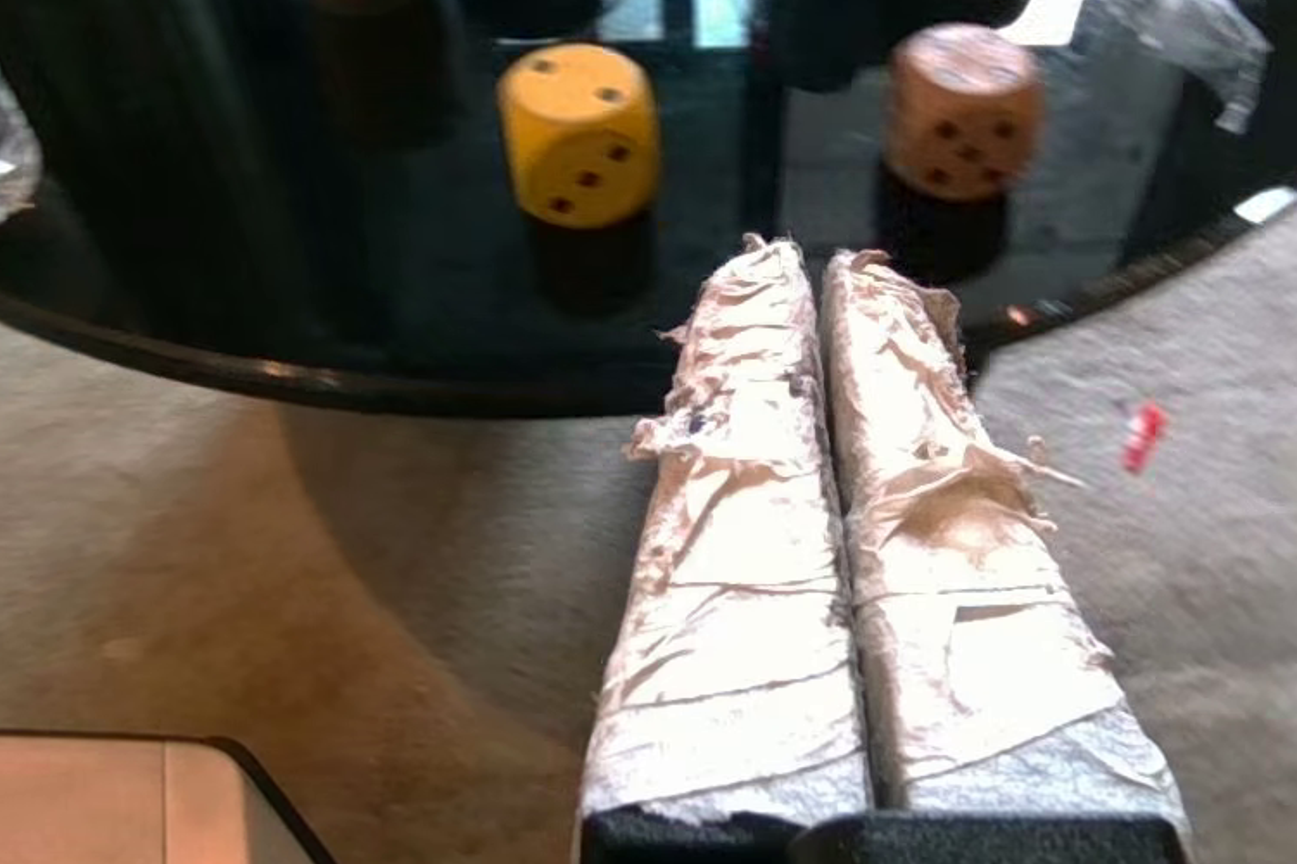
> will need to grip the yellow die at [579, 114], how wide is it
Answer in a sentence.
That'd be about 54 millimetres.
